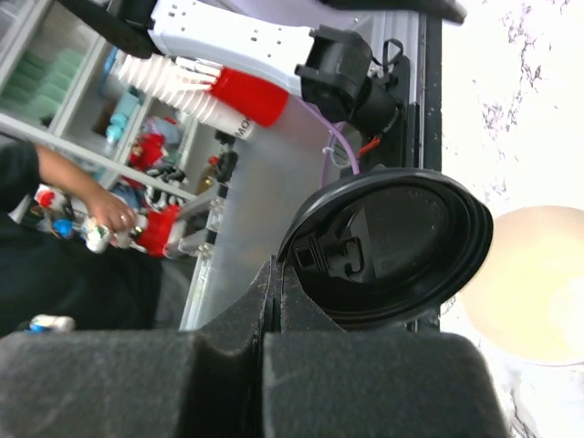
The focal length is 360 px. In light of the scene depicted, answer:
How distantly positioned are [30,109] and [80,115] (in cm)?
29.6

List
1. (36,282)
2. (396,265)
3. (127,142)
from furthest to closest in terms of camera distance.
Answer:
(127,142) > (36,282) > (396,265)

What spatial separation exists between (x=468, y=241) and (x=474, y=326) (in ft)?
0.25

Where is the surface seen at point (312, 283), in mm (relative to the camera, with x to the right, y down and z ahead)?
(8, 28, 159)

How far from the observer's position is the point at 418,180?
0.13 meters

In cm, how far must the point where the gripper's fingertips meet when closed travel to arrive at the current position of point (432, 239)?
7.0

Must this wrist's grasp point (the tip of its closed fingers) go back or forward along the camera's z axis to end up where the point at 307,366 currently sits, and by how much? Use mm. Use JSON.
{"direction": "back", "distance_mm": 117}

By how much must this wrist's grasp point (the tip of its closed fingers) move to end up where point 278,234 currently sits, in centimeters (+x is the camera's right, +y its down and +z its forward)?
(-2.1, 0.5, 46.9)

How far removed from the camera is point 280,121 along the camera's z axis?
77.5cm

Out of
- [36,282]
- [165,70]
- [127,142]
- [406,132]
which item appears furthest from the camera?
[127,142]

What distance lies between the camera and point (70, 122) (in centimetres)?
187.5

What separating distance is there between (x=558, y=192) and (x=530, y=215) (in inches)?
4.64

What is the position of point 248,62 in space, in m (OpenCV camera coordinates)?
(-0.054, -0.186, 0.419)

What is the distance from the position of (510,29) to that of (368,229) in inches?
15.08

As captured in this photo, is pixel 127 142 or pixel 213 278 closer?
pixel 213 278

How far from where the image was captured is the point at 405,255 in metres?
0.16

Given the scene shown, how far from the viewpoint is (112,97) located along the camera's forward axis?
7.162ft

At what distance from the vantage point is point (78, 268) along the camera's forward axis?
2.890 feet

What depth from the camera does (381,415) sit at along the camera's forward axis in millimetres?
29

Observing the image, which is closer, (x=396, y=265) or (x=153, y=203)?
(x=396, y=265)

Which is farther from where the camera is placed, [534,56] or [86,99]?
[86,99]

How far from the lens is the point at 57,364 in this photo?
3.2 centimetres

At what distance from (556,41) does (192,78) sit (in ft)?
2.00

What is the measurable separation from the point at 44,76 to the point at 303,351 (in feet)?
7.75

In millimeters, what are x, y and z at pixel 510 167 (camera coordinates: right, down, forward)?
(204, -50, 335)

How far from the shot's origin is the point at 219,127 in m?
0.85

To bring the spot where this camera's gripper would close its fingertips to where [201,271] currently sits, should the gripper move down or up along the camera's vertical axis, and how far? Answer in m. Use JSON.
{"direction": "down", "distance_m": 0.094}
